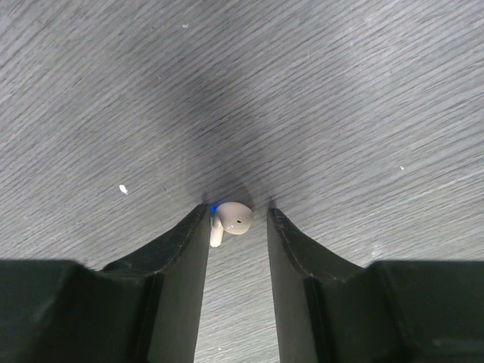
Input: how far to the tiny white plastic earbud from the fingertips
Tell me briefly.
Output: From the end effector fingertips to the tiny white plastic earbud it is 0.003 metres.
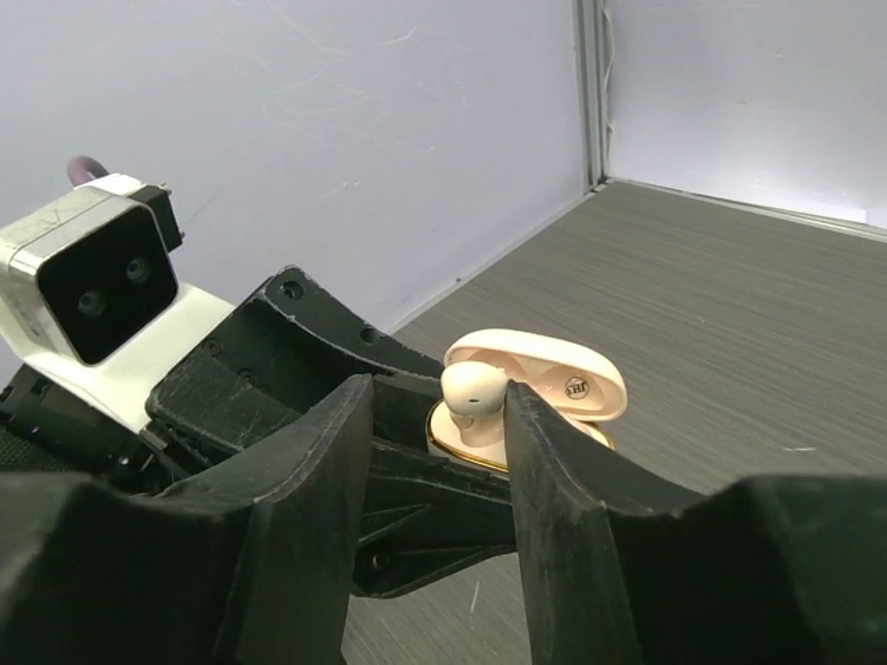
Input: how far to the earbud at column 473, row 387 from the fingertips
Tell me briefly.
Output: From the end effector fingertips to the earbud at column 473, row 387 it is 0.012 metres.
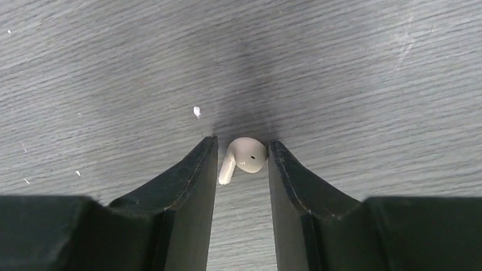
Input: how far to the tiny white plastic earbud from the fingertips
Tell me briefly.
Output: From the end effector fingertips to the tiny white plastic earbud it is 0.004 metres.
